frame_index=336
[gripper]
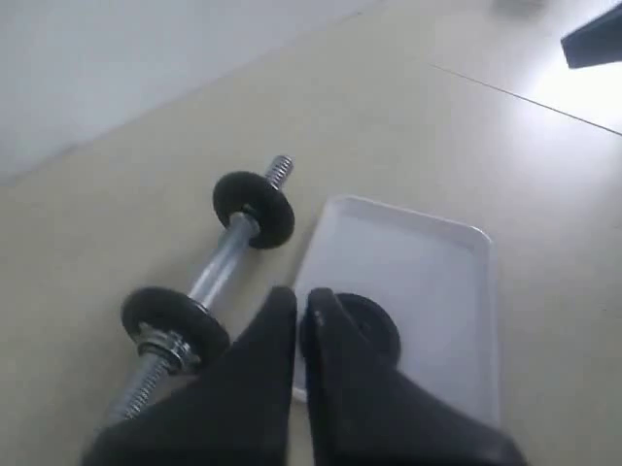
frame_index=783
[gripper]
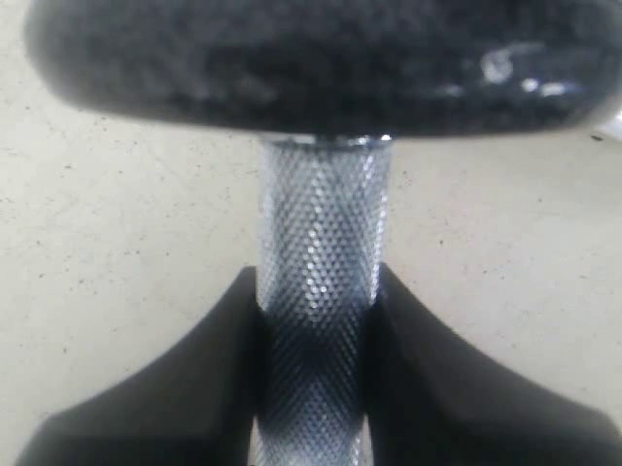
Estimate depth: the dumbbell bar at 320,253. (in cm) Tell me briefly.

Approximately 9.9 centimetres.

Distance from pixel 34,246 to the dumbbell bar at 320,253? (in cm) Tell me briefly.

Roughly 14.4 centimetres in a straight line.

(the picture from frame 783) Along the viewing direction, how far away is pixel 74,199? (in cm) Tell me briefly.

About 19.3 centimetres from the camera.

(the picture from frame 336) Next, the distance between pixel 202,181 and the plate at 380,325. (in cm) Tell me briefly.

The distance is about 30.3 centimetres.

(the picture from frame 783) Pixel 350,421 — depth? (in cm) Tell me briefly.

I'd say 11.4 centimetres.

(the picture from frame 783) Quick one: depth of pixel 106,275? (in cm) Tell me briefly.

Depth: 18.9 centimetres.

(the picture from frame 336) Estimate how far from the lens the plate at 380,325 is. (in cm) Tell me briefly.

Roughly 44.4 centimetres from the viewpoint.

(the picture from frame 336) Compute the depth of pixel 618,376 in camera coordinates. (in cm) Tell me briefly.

It's 43.5 centimetres away.

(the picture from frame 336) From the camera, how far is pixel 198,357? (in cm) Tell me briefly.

Close to 37.2 centimetres.

